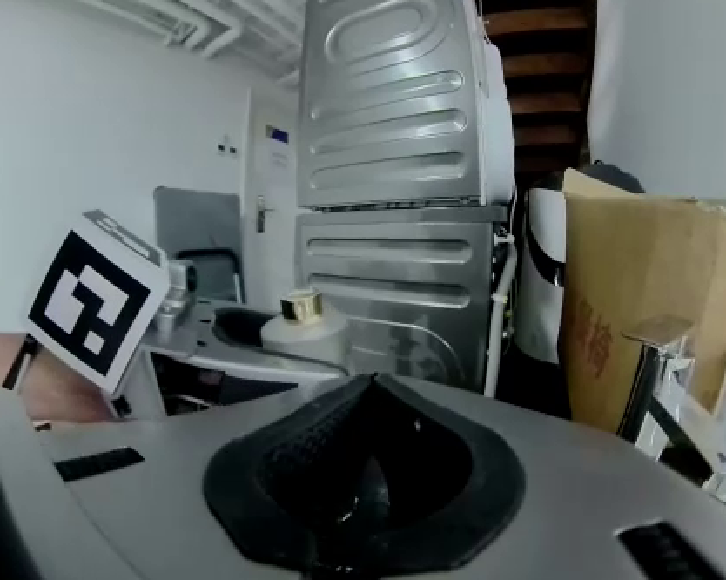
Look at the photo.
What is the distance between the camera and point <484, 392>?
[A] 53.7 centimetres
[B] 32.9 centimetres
A
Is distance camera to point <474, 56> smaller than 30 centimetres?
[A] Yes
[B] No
B
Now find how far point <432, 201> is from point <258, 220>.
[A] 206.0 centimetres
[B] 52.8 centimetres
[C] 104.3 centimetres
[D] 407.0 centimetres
A
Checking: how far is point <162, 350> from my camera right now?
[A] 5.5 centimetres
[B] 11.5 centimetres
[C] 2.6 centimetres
B
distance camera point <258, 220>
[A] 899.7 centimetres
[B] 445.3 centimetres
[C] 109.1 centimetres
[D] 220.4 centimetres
D
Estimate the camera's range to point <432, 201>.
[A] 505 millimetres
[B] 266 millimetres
A
